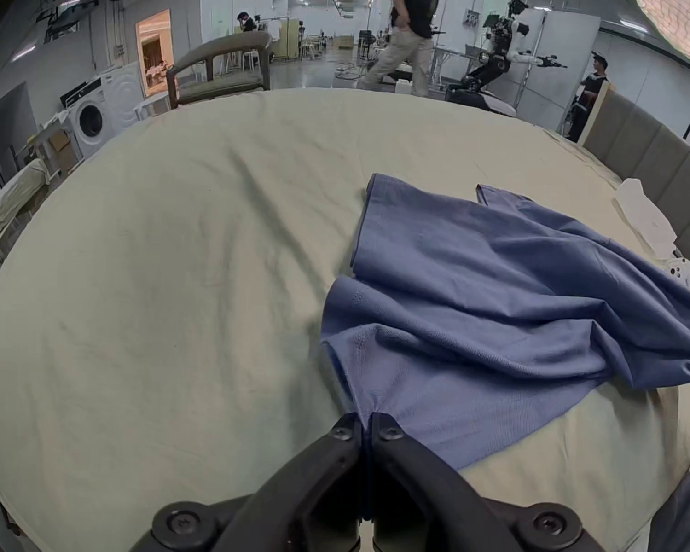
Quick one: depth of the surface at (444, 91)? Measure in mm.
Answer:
3117 millimetres
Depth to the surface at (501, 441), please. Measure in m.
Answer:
0.131 metres
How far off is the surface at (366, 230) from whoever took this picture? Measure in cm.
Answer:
25.0 centimetres
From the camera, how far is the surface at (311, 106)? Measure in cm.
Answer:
57.0 centimetres
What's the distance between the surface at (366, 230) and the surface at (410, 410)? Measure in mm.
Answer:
167 millimetres
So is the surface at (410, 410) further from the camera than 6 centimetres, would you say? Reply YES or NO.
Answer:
YES
